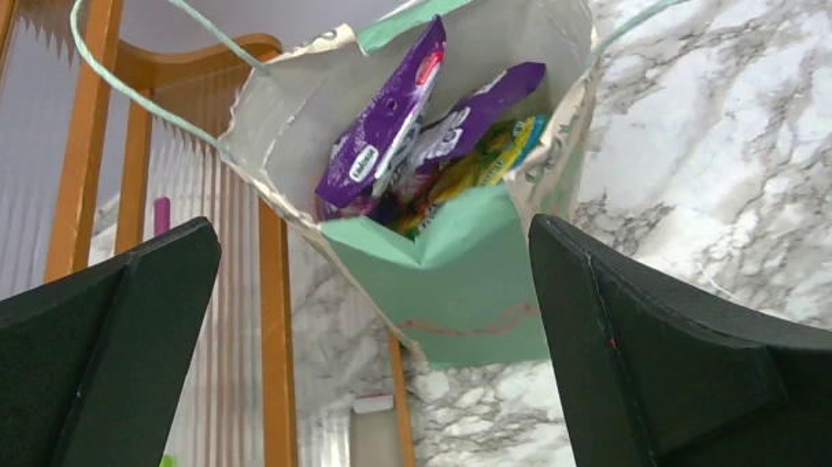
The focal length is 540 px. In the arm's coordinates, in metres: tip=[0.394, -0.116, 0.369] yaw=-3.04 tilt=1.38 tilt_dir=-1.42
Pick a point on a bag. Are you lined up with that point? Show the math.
Bag: at (453, 291)
Spot straight below the gripper: (502, 373)
Error right in the picture ≈ -0.004 m
Error up in the picture ≈ 0.020 m
Picture right, in the arm's axes = (cos(yaw), sin(yaw)) = (cos(-3.04), sin(-3.04)) = (-0.995, -0.101)
Picture up, in the arm's axes = (-sin(yaw), cos(yaw)) = (0.101, -0.995)
Move = error right * picture right + error up * picture up = -0.004 * (-0.995, -0.101) + 0.020 * (0.101, -0.995) = (0.006, -0.019) m
New position = tip + move = (0.394, -0.116) + (0.006, -0.019) = (0.400, -0.135) m
Distance to move = sqrt(0.006^2 + (-0.019)^2) = 0.01992 m
Lined up (within 0.02 m)? 0.01992 < 0.02, so yes
